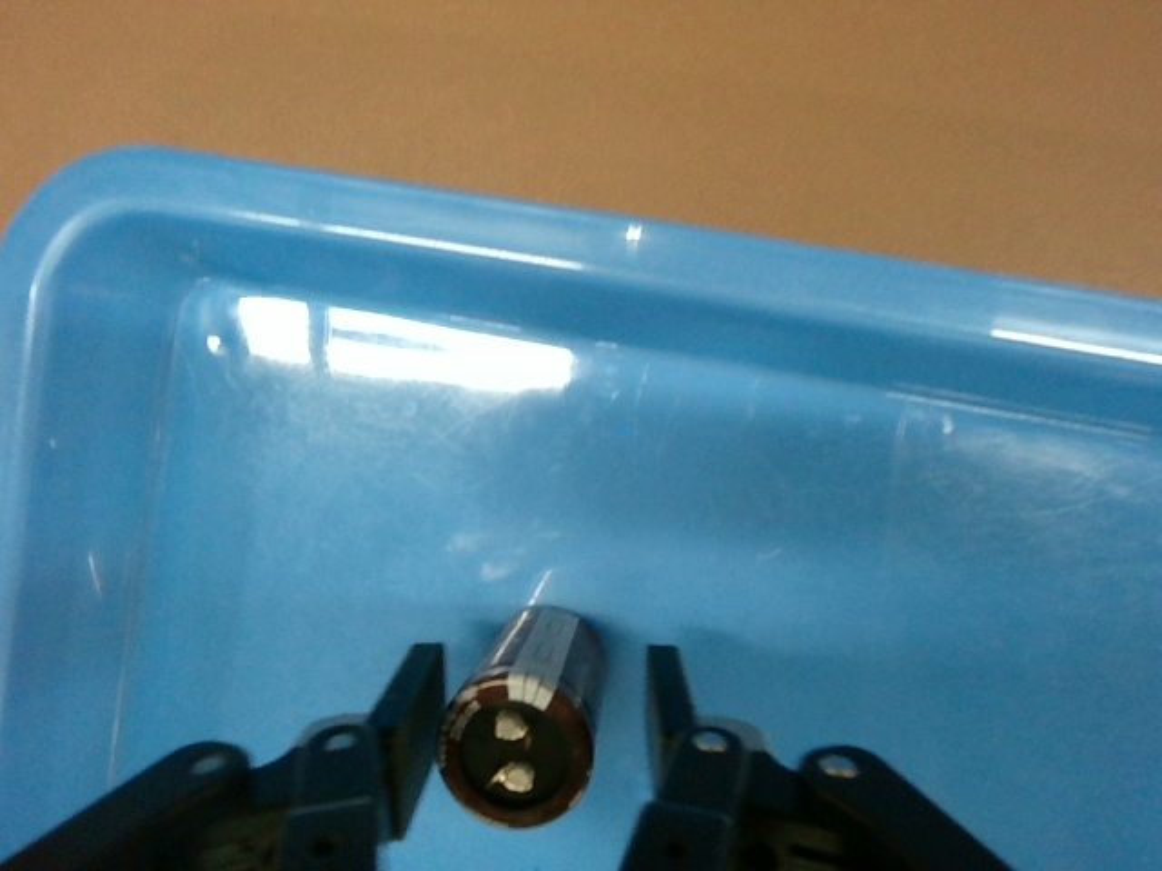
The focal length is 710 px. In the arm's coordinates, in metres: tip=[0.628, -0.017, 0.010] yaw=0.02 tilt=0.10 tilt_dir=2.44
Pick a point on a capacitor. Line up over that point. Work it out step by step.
Capacitor: at (529, 719)
Where the gripper would land: (542, 709)
Offset right in the image ~ 0.003 m
Offset up in the image ~ 0.013 m
Image right, in the arm's axes = (cos(yaw), sin(yaw)) = (cos(0.02), sin(0.02)) = (1.000, 0.020)
Image up, in the arm's axes = (-sin(yaw), cos(yaw)) = (-0.020, 1.000)
Move = offset right * image right + offset up * image up = 0.003 * (1.000, 0.020) + 0.013 * (-0.020, 1.000) = (0.003, 0.013) m
Target = tip + move = (0.628, -0.017) + (0.003, 0.013) = (0.631, -0.004) m
Distance to move = sqrt(0.003**2 + 0.013**2) = 0.013 m
Lined up to begin with (within 0.02 m)? 0.013 < 0.02, so yes
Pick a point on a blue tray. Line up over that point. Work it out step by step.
Blue tray: at (727, 456)
Where the gripper would land: (542, 709)
Offset right in the image ~ 0.045 m
Offset up in the image ~ 0.058 m
Image right, in the arm's axes = (cos(yaw), sin(yaw)) = (cos(0.02), sin(0.02)) = (1.000, 0.020)
Image up, in the arm's axes = (-sin(yaw), cos(yaw)) = (-0.020, 1.000)
Move = offset right * image right + offset up * image up = 0.045 * (1.000, 0.020) + 0.058 * (-0.020, 1.000) = (0.044, 0.059) m
Target = tip + move = (0.628, -0.017) + (0.044, 0.059) = (0.672, 0.042) m
Distance to move = sqrt(0.044**2 + 0.059**2) = 0.074 m
Lined up to begin with (within 0.02 m)? 0.074 >= 0.02, so no
